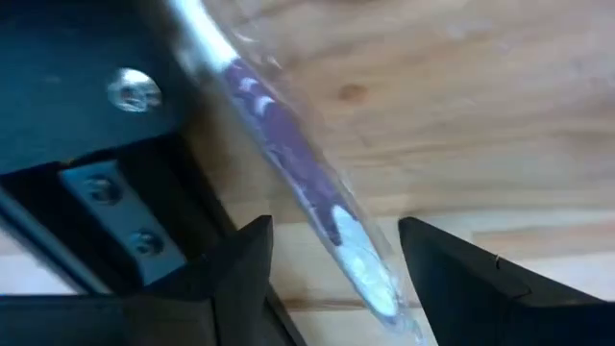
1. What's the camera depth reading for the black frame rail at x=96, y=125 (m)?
0.068 m
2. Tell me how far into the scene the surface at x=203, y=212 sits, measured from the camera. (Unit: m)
0.097 m
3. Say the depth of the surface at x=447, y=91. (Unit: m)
0.062 m
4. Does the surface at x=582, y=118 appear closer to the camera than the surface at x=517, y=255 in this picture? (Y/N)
Y
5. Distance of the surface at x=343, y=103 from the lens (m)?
0.066 m
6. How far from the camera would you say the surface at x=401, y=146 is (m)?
0.071 m
